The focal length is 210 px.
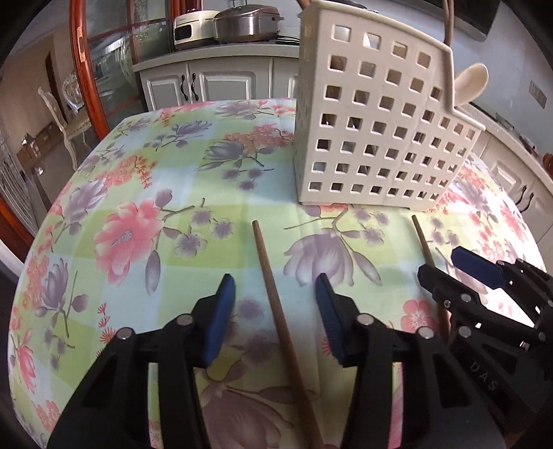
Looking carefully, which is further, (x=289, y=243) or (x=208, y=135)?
(x=208, y=135)

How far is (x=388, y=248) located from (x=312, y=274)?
0.068 metres

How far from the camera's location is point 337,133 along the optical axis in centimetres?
11.9

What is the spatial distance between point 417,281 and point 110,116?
143.1 centimetres

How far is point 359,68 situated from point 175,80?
97.4 centimetres

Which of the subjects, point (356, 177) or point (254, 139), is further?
point (254, 139)

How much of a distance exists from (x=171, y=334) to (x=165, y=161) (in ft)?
0.686

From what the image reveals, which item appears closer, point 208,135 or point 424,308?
point 424,308

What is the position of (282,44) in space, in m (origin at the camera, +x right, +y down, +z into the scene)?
(0.021, -0.570, 0.484)

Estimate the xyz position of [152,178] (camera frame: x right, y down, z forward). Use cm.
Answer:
(-13.0, -5.2, 19.6)

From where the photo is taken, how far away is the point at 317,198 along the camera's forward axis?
16.5cm

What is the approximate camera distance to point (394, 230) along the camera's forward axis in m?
0.163

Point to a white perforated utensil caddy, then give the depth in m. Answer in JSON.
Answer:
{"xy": [373, 137], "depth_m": 0.119}

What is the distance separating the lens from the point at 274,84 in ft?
1.965

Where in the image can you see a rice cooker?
[192,25]

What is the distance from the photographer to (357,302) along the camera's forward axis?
0.126 metres

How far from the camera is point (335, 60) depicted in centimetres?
8.3

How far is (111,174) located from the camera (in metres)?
0.206

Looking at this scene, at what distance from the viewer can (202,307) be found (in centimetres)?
8.7

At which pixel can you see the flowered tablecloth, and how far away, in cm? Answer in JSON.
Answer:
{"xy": [138, 207], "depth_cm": 17.1}

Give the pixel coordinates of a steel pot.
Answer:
[247, 22]

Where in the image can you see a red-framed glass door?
(80, 62)
